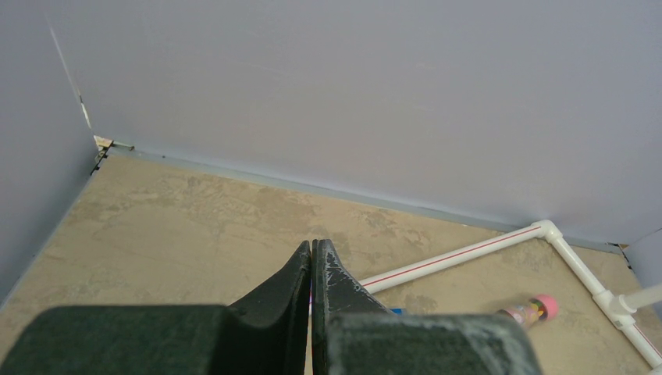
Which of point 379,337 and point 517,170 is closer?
point 379,337

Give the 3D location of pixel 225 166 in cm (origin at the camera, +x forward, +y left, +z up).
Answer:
(62.2, 20.6, 4.6)

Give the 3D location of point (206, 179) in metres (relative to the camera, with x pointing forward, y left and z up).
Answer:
(0.597, 0.231, 0.021)

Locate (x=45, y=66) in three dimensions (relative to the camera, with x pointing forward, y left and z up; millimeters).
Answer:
(447, 391, 168)

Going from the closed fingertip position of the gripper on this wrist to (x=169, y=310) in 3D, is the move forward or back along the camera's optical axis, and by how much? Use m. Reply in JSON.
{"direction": "back", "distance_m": 0.116}

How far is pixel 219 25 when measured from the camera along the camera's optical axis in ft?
1.388

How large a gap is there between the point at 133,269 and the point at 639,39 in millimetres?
727

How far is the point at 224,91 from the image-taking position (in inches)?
19.74

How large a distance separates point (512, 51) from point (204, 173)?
518mm

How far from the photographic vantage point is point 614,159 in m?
0.567

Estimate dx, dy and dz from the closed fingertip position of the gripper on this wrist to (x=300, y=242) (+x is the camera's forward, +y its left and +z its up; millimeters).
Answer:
(420, 53, -62)

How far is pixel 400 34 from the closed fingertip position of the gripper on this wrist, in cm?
36.1

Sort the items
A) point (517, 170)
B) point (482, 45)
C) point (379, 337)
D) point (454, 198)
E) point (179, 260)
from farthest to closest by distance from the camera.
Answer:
point (454, 198)
point (517, 170)
point (179, 260)
point (482, 45)
point (379, 337)

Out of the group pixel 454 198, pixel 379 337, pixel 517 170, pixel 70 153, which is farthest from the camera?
pixel 454 198

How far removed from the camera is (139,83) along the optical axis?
0.500 metres

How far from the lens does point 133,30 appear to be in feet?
1.426

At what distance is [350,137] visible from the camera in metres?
0.558

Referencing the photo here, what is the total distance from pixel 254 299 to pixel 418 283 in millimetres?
538

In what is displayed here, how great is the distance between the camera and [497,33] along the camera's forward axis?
412 mm

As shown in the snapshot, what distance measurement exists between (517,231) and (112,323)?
0.770 m

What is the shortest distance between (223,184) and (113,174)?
17.7cm

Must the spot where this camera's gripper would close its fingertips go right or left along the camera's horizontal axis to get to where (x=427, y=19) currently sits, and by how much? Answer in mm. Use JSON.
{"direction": "right", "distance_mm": 118}

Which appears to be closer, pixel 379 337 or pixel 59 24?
pixel 379 337

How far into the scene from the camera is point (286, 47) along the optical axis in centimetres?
44.0

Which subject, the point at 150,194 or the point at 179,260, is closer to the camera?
the point at 179,260

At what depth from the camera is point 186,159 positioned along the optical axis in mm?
611

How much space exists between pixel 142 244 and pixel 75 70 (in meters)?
0.274
